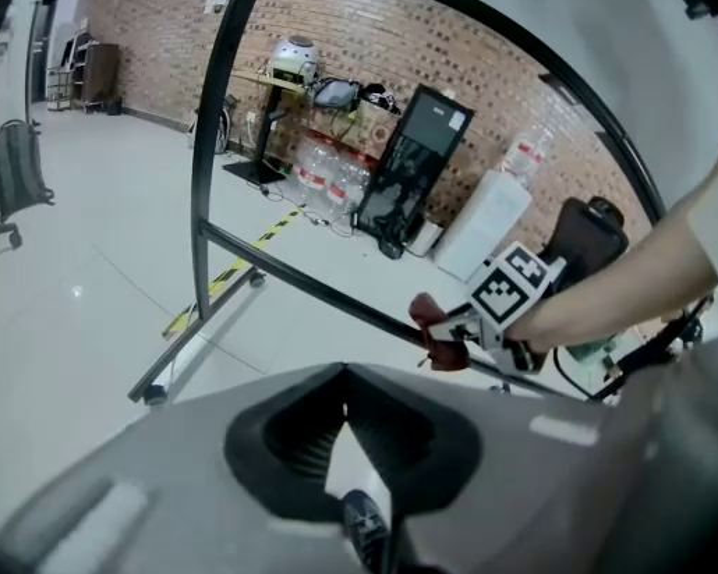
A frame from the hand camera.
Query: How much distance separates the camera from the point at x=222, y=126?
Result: The camera is 127.7 centimetres from the point at x=222, y=126.
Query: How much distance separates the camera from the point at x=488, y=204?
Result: The camera is 122.0 centimetres from the point at x=488, y=204.
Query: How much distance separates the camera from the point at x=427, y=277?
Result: The camera is 139.3 centimetres from the point at x=427, y=277.
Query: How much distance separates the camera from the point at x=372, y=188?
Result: The camera is 126.4 centimetres from the point at x=372, y=188.
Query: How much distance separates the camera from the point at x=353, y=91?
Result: The camera is 90.3 centimetres from the point at x=353, y=91.
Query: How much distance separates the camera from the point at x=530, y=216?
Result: The camera is 152.3 centimetres from the point at x=530, y=216.
